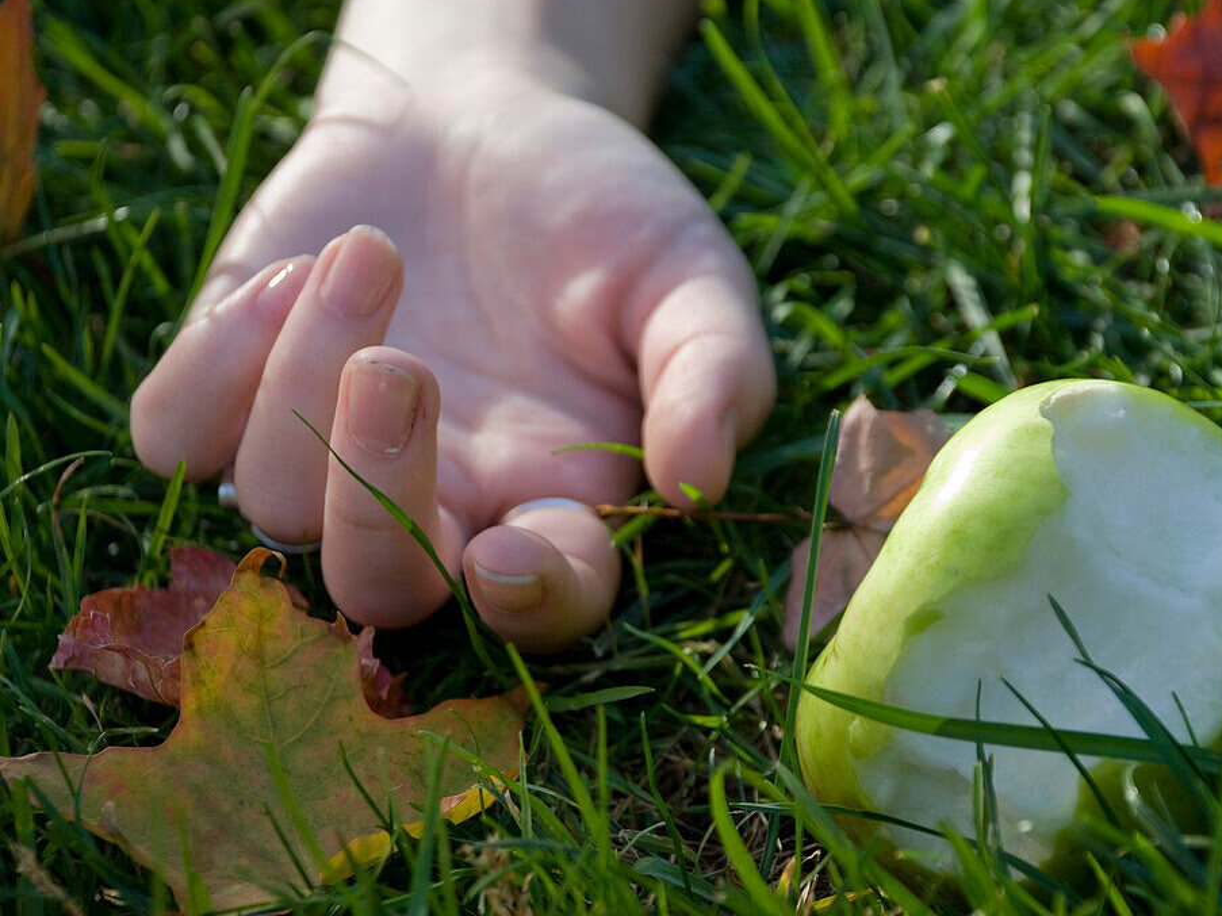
Operator: From the camera's point of view, is the green apple at x=1118, y=582 or the red leaf at x=163, y=627 farther away?
Robot: the red leaf
Operator: In the actual world, the red leaf at x=163, y=627 is how far from the spot at pixel x=675, y=126?
Robot: about 19.0 cm
Operator: The spot at pixel x=249, y=365 or the spot at pixel x=675, y=126: which one is nearer the camera?
Robot: the spot at pixel x=249, y=365
Operator: I want to know how far the spot at pixel x=470, y=279 is from the camera.
Robot: about 34.4 cm
Operator: Could you work out the distance between the green apple at x=1118, y=582 and the spot at pixel x=470, y=279?
Robot: about 15.3 cm
